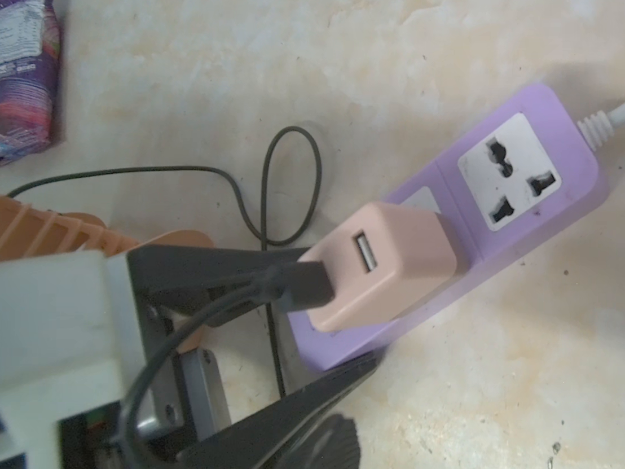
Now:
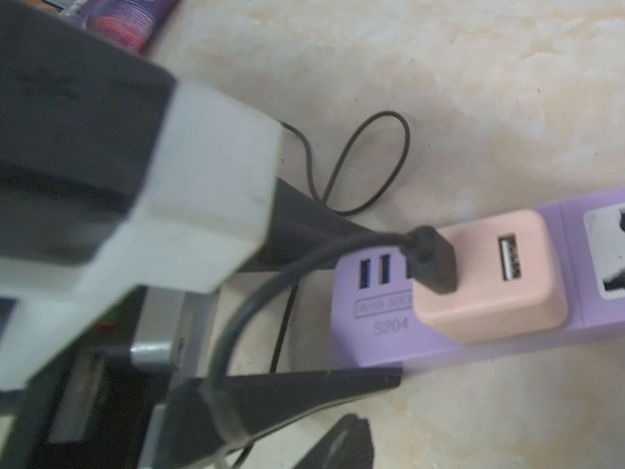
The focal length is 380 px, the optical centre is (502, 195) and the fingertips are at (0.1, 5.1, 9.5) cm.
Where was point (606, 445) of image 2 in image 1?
[548, 390]
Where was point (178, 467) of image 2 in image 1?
out of view
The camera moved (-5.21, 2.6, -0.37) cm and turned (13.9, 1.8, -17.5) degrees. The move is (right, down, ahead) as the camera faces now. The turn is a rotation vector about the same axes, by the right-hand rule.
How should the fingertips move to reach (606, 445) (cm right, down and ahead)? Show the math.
Match in image 1: (548, 390)
Lens distortion: small
With the camera's turn undone = (548, 390) rotated by (-13.9, -1.8, 17.5) degrees = (456, 529)
Disparity in x = 456 - 606 = -150 px
Pixels from centre = 456 - 502 = -46 px
Depth = (focal length * move right - pixels from centre * move ahead) / disparity = (380 * (-5.21) - (-46) * (-0.37)) / (-150) = (-1979.8 - 17.02) / (-150) = -1996.82 / (-150) = 13.3 cm
Right of the camera ~ 3.7 cm
Down from the camera ~ 8.2 cm
From the fingertips = (right, down, depth) - fingertips = (3.7, 8.2, 13.3) - (0.1, 5.1, 9.5) = (3.6, 3.1, 3.8) cm
Is that point where the fingertips would close? no
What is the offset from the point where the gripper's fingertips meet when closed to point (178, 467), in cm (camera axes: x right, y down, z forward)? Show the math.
Match in image 1: out of view, so can't triangulate
Depth by eye ~ 10.6 cm
Right of the camera ~ -9.1 cm
Down from the camera ~ 7.1 cm
From the fingertips = (right, down, depth) - fingertips = (-9.1, 7.1, 10.6) - (0.1, 5.1, 9.5) = (-9.2, 2.0, 1.1) cm
Is that point where the fingertips would close? no
